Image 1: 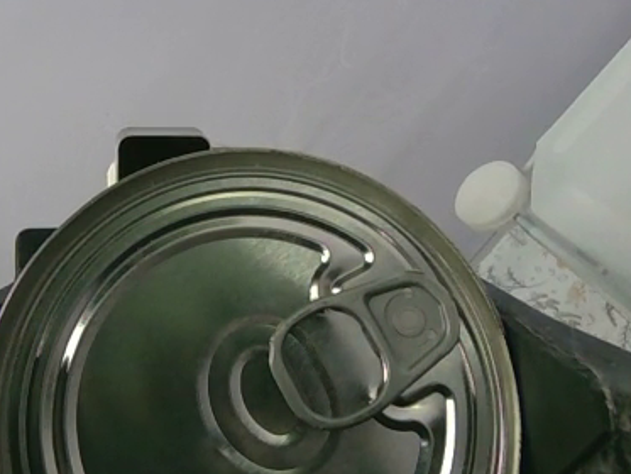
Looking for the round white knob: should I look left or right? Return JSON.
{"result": "right"}

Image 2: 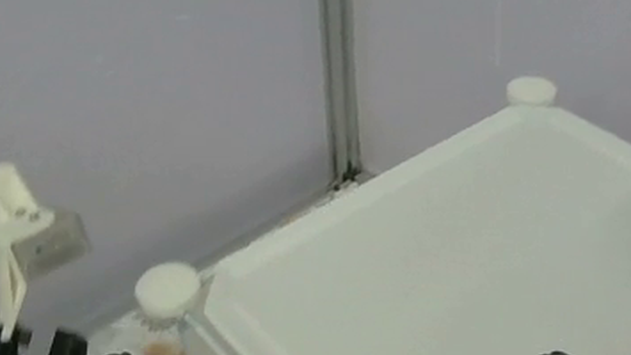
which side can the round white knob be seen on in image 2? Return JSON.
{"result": "left"}

